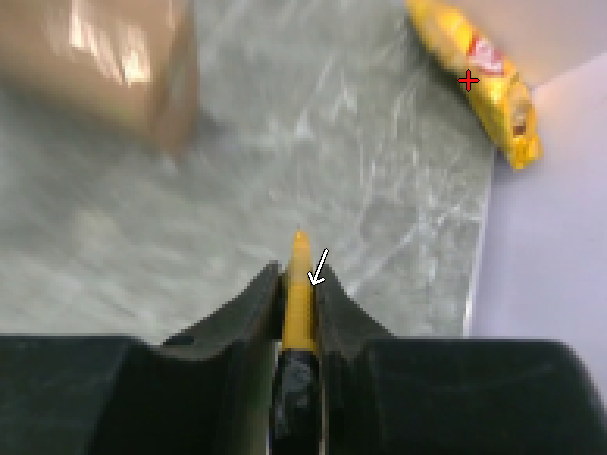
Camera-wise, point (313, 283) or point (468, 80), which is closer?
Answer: Point (313, 283).
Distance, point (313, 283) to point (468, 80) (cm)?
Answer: 32.8 cm.
